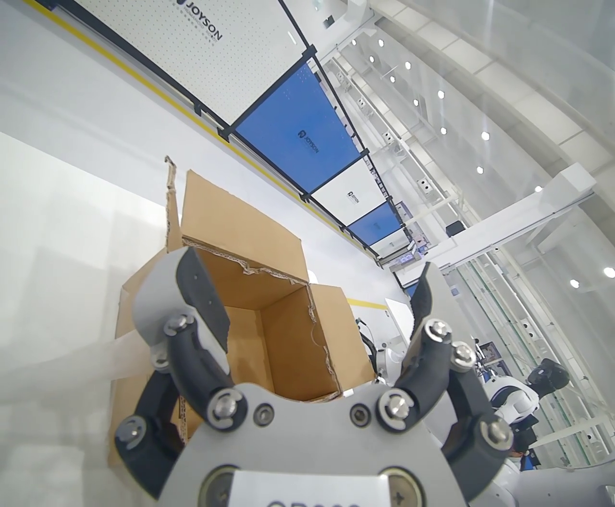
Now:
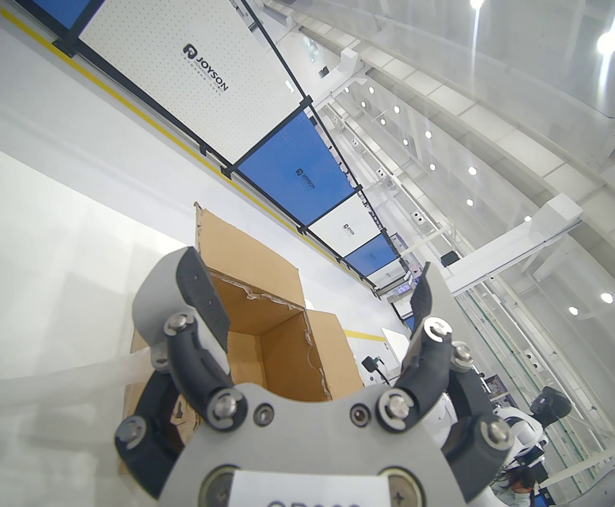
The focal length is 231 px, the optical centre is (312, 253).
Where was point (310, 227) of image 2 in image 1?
[313, 195]
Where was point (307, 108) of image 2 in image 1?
[311, 61]
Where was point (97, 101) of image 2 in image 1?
[79, 56]
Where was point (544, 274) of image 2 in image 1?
[549, 246]
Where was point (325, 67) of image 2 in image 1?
[331, 16]
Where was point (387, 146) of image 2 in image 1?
[395, 106]
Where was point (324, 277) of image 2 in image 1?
[327, 246]
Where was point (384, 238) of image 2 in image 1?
[389, 206]
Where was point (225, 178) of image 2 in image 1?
[222, 141]
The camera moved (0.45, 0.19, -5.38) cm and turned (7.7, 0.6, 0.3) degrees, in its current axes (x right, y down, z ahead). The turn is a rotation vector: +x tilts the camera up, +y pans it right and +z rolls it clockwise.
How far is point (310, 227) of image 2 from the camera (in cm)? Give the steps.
In image 1: (313, 195)
Lens distortion: small
With the camera's turn undone = (313, 195) rotated by (-7.7, -0.6, -0.3) degrees = (310, 227)
Shift in x = 310 − 310 = 0 px, too small to triangulate
Depth by eye ≈ 331.7 cm
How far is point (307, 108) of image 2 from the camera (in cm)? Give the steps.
In image 1: (311, 61)
Lens distortion: too large to triangulate
Depth by eye ≈ 213.2 cm
